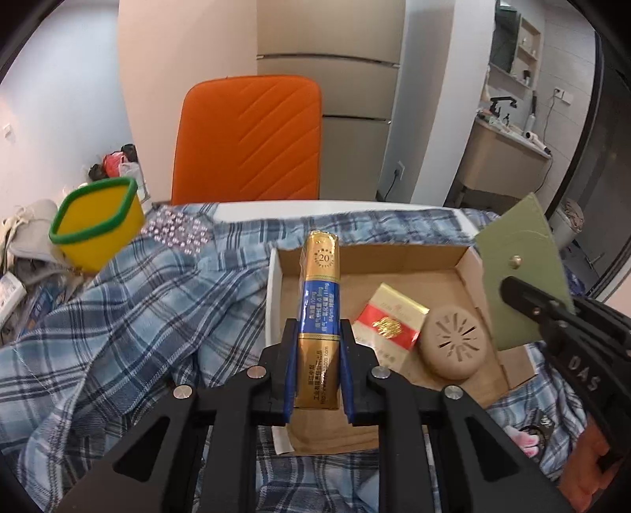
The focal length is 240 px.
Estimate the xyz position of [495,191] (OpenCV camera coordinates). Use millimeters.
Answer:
(1159, -461, 1187)

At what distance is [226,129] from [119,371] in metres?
0.498

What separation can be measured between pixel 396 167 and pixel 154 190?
5.545 ft

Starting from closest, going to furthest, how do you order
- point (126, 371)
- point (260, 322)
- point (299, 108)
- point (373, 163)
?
point (126, 371)
point (260, 322)
point (299, 108)
point (373, 163)

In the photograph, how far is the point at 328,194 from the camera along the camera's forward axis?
1082mm

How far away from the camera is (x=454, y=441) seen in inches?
1.69

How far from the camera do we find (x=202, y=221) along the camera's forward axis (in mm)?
303

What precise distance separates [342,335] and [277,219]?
9.76 inches

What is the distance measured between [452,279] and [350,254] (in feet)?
0.469

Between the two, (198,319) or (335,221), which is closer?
(198,319)

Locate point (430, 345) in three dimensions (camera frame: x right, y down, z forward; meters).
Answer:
(0.106, 0.076, 0.196)

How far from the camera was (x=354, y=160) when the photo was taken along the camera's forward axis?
0.957 meters

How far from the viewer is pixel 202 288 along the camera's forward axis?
235mm

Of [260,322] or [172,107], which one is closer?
[260,322]

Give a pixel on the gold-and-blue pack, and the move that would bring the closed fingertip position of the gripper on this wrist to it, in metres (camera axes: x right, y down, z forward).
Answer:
[318, 324], offset (0.002, -0.009, -0.030)

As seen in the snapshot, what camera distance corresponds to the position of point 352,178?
40.42 inches

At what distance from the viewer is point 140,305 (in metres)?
0.179

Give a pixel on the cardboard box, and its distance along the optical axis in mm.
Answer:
(394,257), 261 mm

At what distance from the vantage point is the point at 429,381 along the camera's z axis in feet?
0.614
